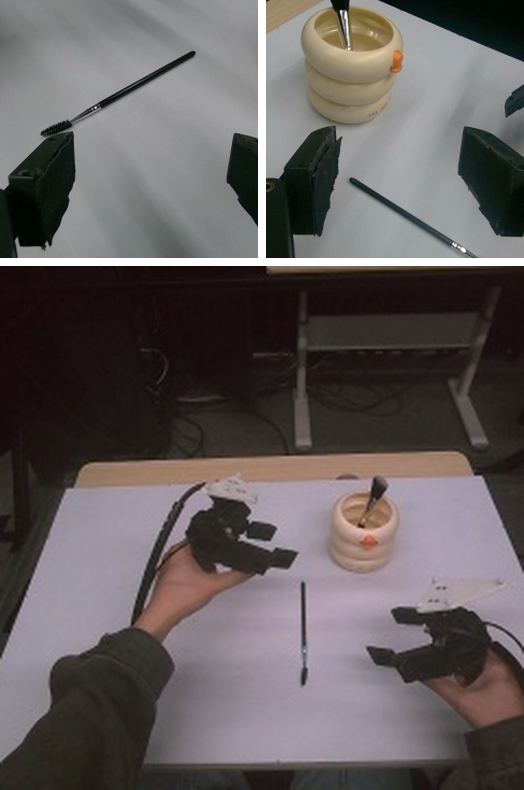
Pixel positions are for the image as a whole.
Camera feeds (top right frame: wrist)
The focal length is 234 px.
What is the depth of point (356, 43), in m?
0.278
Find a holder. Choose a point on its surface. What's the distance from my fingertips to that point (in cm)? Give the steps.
Where the fingertips would meet: pixel (400, 142), depth ≈ 11.2 cm
Holder: pixel (352, 64), depth ≈ 20.5 cm
Forward = object depth - fingertip depth = 20.5 - 11.2 = 9.3 cm
Right of the fingertips ≈ -3.3 cm
Down from the fingertips ≈ -6.3 cm
Total distance = sqrt(forward^2 + right^2 + down^2) = sqrt(9.3^2 + (-3.3)^2 + (-6.3)^2) = 11.7 cm
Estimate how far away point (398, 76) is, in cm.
33.9
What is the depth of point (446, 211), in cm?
23.4
